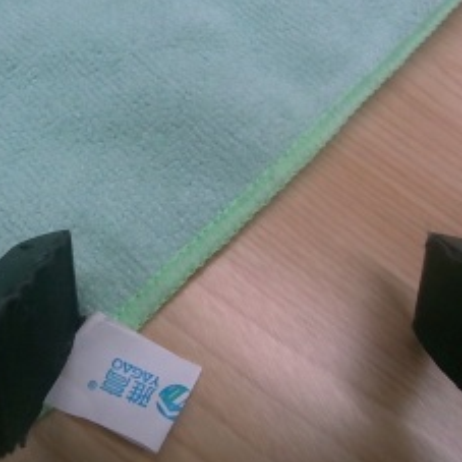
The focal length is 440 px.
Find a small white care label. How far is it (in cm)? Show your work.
Pixel: (125, 385)
Opposite edges: (103, 424), (146, 339)
Apparent size = √((146 - 103)² + (424 - 339)²) = 95 px
Actual size ≈ 2.0 cm
Distance = focal length · actual size / apparent size = 440 · 2.0 / 95 = 9.3 cm
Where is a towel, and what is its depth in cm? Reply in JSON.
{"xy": [1, 114], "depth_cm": 11.3}
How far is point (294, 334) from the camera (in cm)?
10.3
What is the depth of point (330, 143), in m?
0.124
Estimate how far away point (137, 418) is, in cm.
9.4
